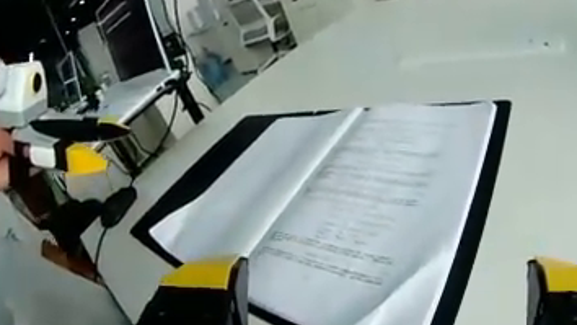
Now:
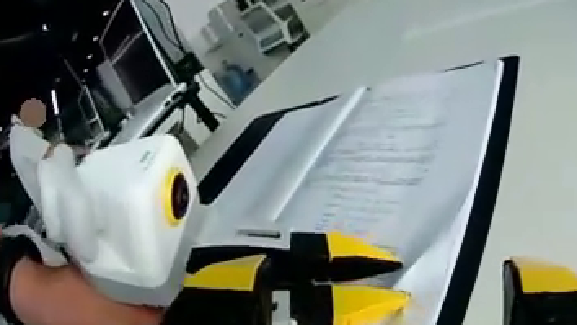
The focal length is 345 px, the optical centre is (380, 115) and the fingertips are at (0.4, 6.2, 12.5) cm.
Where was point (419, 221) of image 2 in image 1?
[414, 239]
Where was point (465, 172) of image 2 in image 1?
[457, 202]
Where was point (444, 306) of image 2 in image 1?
[435, 315]
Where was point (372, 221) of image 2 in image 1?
[370, 234]
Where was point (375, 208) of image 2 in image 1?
[373, 222]
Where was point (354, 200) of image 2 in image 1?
[353, 213]
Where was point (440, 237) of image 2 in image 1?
[434, 256]
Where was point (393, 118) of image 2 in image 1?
[391, 142]
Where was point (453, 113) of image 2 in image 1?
[448, 146]
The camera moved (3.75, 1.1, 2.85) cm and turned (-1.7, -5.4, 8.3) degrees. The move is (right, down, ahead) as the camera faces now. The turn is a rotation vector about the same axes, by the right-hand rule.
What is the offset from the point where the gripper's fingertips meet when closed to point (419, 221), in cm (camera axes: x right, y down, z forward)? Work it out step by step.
In image 1: (414, 239)
Lens distortion: small
Without the rotation = (414, 239) rotated by (1.7, 5.4, -8.3) degrees = (464, 221)
Parallax in x = 464 - 419 = 45 px
Pixels from centre = 464 - 380 = 84 px
Depth = (focal length · move right - pixels from centre · move ahead) / parallax = (345 · 3.75 - 84 · 2.85) / 45 = (1293.75 - 239.4) / 45 = 1054.35 / 45 = 23.4 cm
Right of the camera ≈ 2.7 cm
Down from the camera ≈ 7.4 cm
Offset = (right, down, depth) - fingertips = (2.7, 7.4, 23.4) - (0.4, 6.2, 12.5) = (2.3, 1.2, 10.9) cm
Between the fingers? no
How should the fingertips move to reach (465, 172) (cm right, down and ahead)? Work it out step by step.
In image 1: (457, 202)
Lens distortion: small
Without the rotation = (457, 202) rotated by (1.7, 5.4, -8.3) degrees = (503, 179)
Parallax in x = 503 - 465 = 38 px
Pixels from centre = 503 - 380 = 123 px
Depth = (focal length · move right - pixels from centre · move ahead) / parallax = (345 · 3.75 - 123 · 2.85) / 38 = (1293.75 - 350.55) / 38 = 943.2 / 38 = 24.8 cm
Right of the camera ≈ 6.3 cm
Down from the camera ≈ 4.2 cm
Offset = (right, down, depth) - fingertips = (6.3, 4.2, 24.8) - (0.4, 6.2, 12.5) = (5.9, -2.0, 12.3) cm
Between the fingers? no
